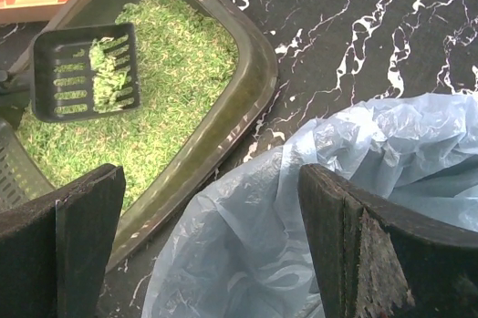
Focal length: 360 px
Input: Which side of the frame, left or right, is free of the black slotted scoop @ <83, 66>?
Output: right
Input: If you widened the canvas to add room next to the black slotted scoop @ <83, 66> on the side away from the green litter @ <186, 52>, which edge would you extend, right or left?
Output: left
